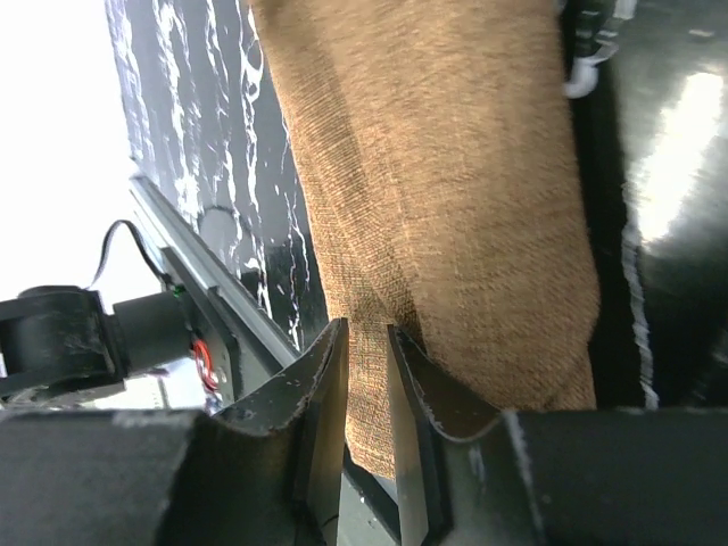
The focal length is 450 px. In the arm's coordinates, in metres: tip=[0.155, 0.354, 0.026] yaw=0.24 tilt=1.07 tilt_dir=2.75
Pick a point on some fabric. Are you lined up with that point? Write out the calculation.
Fabric: at (425, 108)
Going straight down, the gripper lands at: (363, 335)
Error right in the image ≈ 0.035 m
Error up in the image ≈ 0.070 m
Image right, in the arm's axes = (cos(yaw), sin(yaw)) = (cos(0.24), sin(0.24)) = (0.971, 0.238)
Image up, in the arm's axes = (-sin(yaw), cos(yaw)) = (-0.238, 0.971)
Move = error right * image right + error up * image up = 0.035 * (0.971, 0.238) + 0.070 * (-0.238, 0.971) = (0.017, 0.076) m
Goal = tip + move = (0.155, 0.354) + (0.017, 0.076) = (0.172, 0.430) m
Distance to move = sqrt(0.017^2 + 0.076^2) = 0.078 m
Lined up (within 0.02 m)? 0.078 >= 0.02, so no
